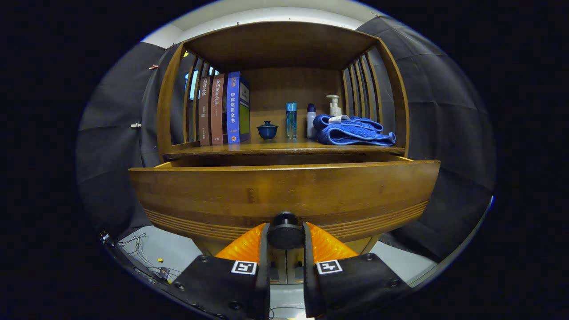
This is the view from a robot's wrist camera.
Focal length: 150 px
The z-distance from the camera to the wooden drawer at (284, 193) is 5in.
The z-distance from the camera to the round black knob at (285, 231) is 4in.
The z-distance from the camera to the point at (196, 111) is 14in.
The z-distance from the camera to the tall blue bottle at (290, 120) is 18in.
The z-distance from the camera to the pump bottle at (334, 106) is 18in.
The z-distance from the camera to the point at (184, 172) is 5in.
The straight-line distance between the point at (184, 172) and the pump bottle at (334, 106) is 20in.
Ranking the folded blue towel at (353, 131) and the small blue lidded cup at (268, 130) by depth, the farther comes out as the small blue lidded cup.
